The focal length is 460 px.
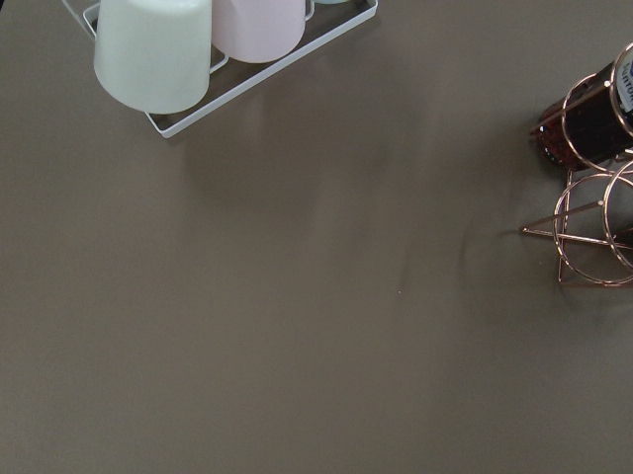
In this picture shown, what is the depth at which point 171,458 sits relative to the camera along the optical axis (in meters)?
0.379

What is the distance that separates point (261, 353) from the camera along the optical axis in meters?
0.391

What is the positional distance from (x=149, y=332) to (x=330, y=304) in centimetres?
15.5

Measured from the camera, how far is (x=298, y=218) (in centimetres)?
40.4

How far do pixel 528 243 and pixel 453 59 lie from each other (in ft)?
0.596

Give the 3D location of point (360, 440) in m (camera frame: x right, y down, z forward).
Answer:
(0.037, 0.170, 0.387)

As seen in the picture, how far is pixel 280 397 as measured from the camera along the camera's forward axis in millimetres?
388

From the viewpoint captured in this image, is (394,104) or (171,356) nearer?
(171,356)

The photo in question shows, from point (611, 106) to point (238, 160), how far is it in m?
0.294

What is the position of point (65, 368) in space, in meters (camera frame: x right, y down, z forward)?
(-0.209, 0.108, 0.383)

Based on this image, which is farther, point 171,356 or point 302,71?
point 302,71

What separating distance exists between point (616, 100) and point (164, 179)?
358mm

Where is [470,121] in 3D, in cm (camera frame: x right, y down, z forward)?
(14.0, -10.8, 41.9)

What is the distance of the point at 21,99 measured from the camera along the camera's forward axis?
40.4cm

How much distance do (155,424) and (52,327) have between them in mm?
119

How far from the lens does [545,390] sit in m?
0.397

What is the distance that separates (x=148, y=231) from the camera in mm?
398

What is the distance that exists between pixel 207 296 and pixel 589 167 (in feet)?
1.106

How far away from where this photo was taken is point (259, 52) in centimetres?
33.3

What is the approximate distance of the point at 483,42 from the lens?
0.427 meters
